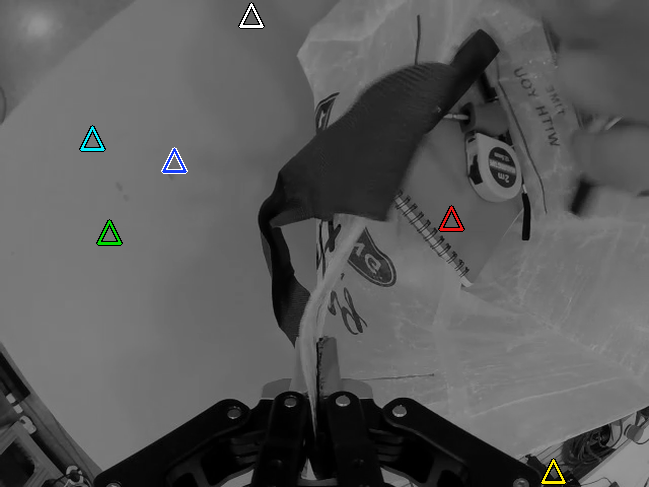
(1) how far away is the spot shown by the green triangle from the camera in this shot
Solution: Around 34.5 centimeters.
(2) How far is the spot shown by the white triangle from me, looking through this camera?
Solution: Around 30.2 centimeters.
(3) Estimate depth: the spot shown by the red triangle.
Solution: Around 26.9 centimeters.
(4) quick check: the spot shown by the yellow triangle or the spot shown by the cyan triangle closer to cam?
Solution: The spot shown by the cyan triangle.
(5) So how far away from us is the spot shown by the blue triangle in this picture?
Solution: Around 33.2 centimeters.
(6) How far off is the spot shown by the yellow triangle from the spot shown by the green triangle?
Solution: Around 101.3 centimeters.
